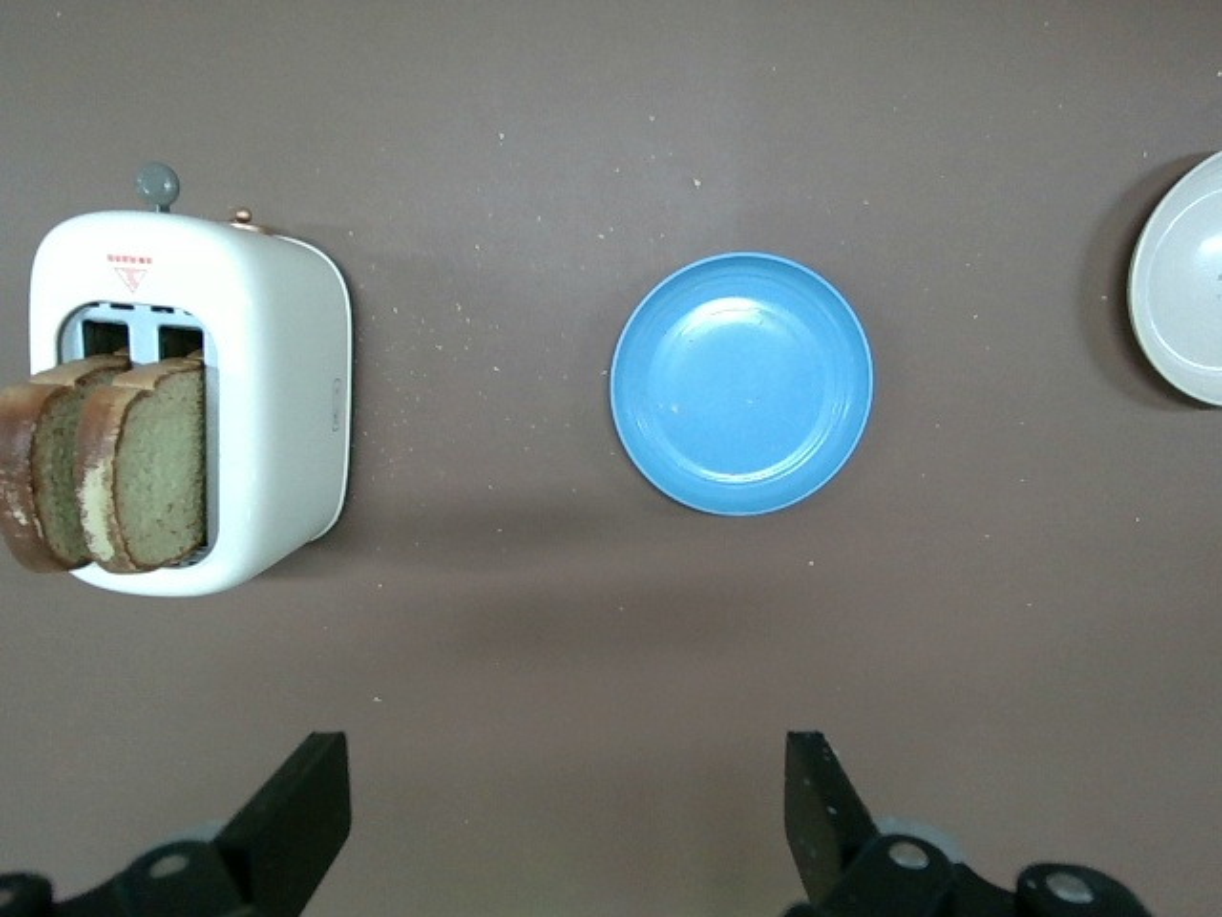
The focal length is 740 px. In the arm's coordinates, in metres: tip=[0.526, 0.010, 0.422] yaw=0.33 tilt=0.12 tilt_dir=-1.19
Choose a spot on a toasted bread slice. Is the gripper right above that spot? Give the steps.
Toasted bread slice: at (41, 409)
Where the gripper would land: (600, 435)
Gap right in the image: about -0.260 m
Gap up in the image: about 0.054 m
Image right, in the arm's axes = (cos(yaw), sin(yaw)) = (cos(0.33), sin(0.33)) = (0.946, 0.324)
Image up, in the arm's axes = (-sin(yaw), cos(yaw)) = (-0.324, 0.946)
Move = gap right * image right + gap up * image up = -0.260 * (0.946, 0.324) + 0.054 * (-0.324, 0.946) = (-0.263, -0.033) m
Target = tip + move = (0.526, 0.010) + (-0.263, -0.033) = (0.263, -0.023) m
Length of the move = sqrt((-0.263)^2 + (-0.033)^2) = 0.265 m
Lined up (within 0.02 m)? 0.265 >= 0.02, so no
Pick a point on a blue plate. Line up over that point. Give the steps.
Blue plate: at (739, 367)
Where the gripper would land: (600, 435)
Gap right in the image: about 0.109 m
Gap up in the image: about 0.052 m
Image right, in the arm's axes = (cos(yaw), sin(yaw)) = (cos(0.33), sin(0.33)) = (0.946, 0.324)
Image up, in the arm's axes = (-sin(yaw), cos(yaw)) = (-0.324, 0.946)
Move = gap right * image right + gap up * image up = 0.109 * (0.946, 0.324) + 0.052 * (-0.324, 0.946) = (0.086, 0.085) m
Target = tip + move = (0.526, 0.010) + (0.086, 0.085) = (0.612, 0.095) m
Length of the move = sqrt(0.086^2 + 0.085^2) = 0.121 m
Lined up already (within 0.02 m)? 0.121 >= 0.02, so no
